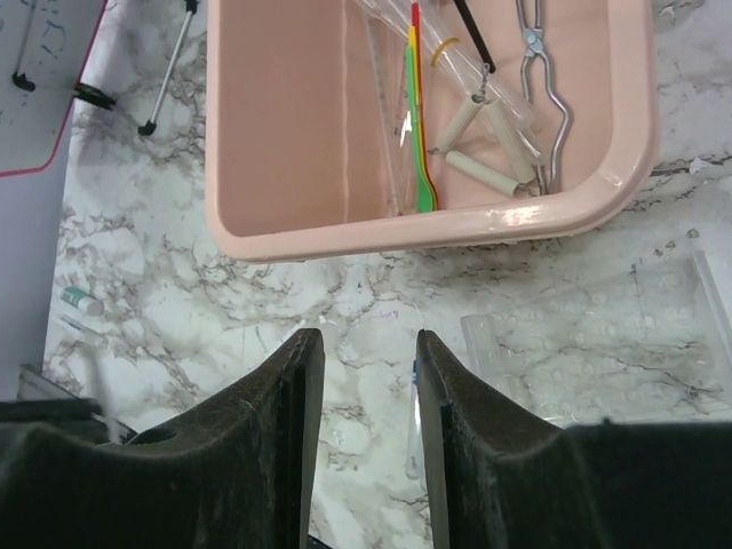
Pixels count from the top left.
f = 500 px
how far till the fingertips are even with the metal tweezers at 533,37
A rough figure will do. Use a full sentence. Looking down the gripper's axis, the fingertips are behind the metal tweezers at 533,37 by 24 cm.
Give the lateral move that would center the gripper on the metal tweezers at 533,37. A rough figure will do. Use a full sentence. The arm's lateral step to align the jaws with the metal tweezers at 533,37 is 10 cm to the right.
